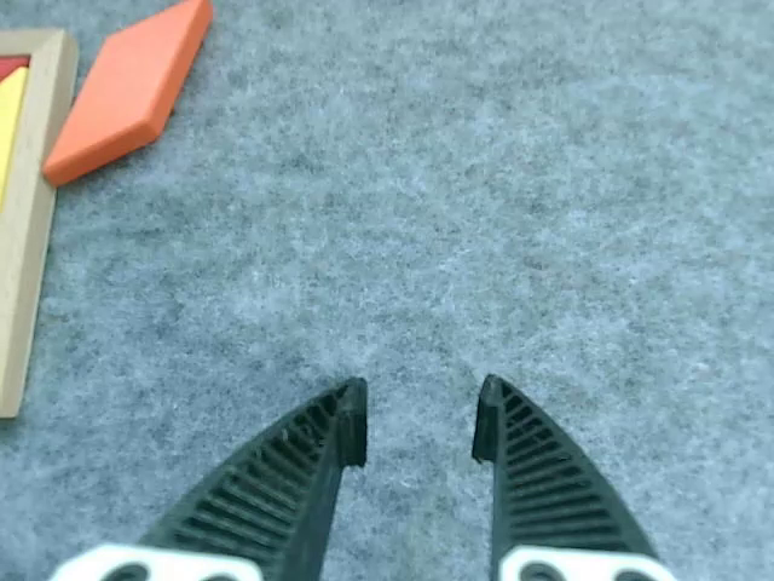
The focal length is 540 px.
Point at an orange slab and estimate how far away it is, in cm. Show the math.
Pixel: (133, 85)
Endpoints: (90, 72), (169, 111)
Span in pixels = √((169 − 90)² + (111 − 72)²) = 88 px
Physical span ≈ 2.7 cm
Distance = focal length × physical span / span in pixels = 540 × 2.7 / 88 = 16.6 cm
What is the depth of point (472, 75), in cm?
17.1
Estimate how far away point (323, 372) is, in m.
0.149
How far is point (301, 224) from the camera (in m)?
0.160
